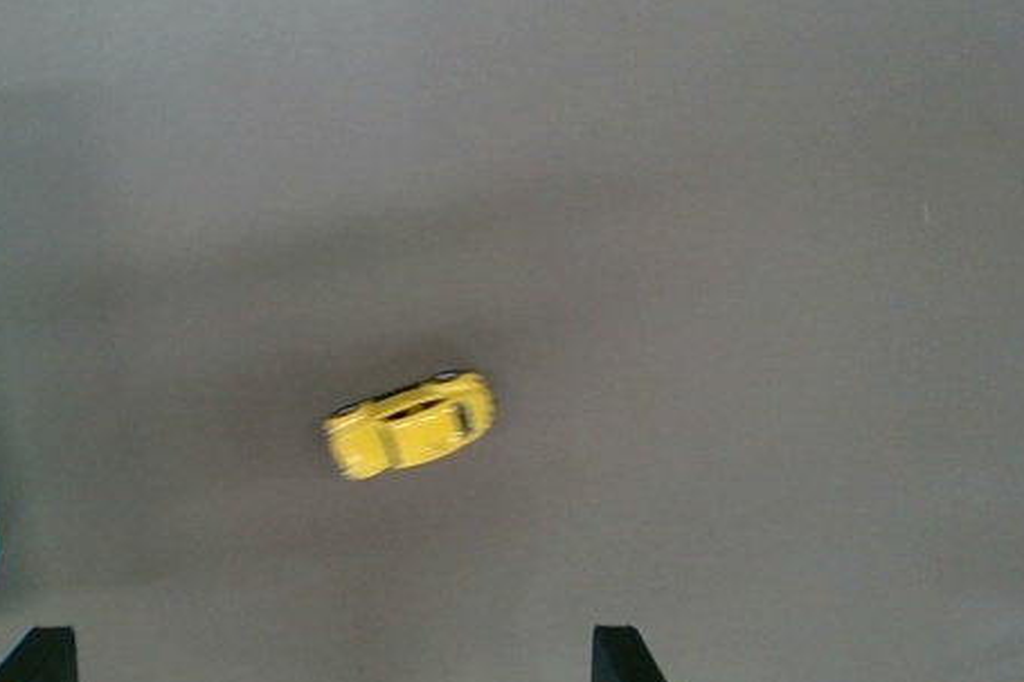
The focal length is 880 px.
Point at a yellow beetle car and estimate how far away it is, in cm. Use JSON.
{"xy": [408, 426], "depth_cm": 52.7}
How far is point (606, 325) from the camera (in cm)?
57.5
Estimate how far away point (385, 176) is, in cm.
53.0
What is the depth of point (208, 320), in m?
0.547
